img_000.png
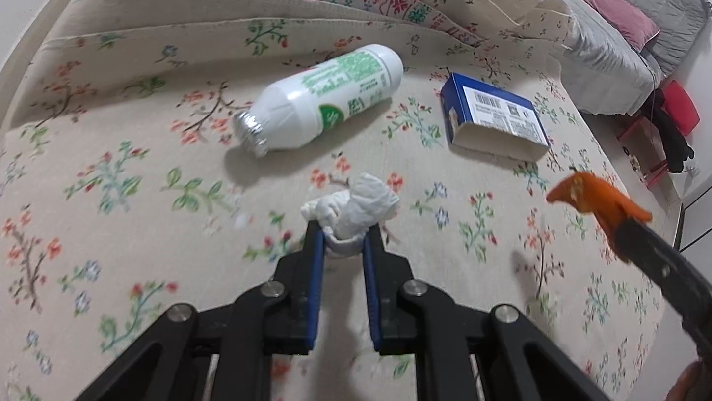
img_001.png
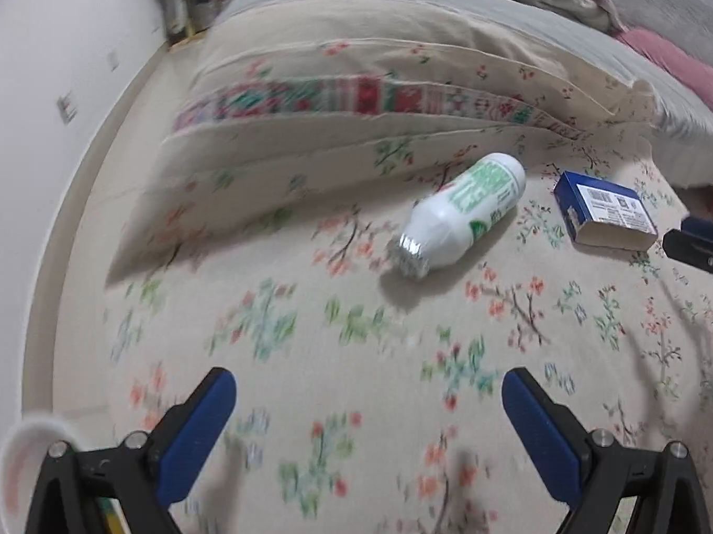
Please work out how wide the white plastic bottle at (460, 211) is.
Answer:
approx. 3.5 centimetres
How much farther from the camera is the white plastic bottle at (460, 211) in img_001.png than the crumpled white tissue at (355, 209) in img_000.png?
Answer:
5.6 centimetres
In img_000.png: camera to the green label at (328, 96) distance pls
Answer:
approx. 15.9 centimetres
